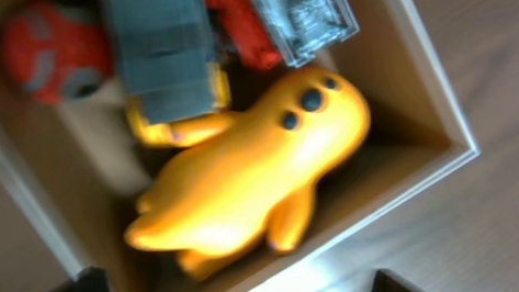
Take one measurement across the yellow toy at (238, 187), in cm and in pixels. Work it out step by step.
True size ≈ 12.9 cm
Edges: (186, 272), (313, 67)
Size in pixels = sqrt((313 - 186)^2 + (272 - 67)^2) = 241 px
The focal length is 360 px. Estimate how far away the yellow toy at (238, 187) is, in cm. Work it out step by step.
Depth = focal length * true size / size in pixels = 360 * 12.9 / 241 = 19.3 cm
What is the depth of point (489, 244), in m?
0.289
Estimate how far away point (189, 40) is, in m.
0.177
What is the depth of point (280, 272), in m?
0.164
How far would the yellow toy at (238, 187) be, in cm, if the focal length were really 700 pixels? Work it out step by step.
Depth = focal length * true size / size in pixels = 700 * 12.9 / 241 = 37.5 cm
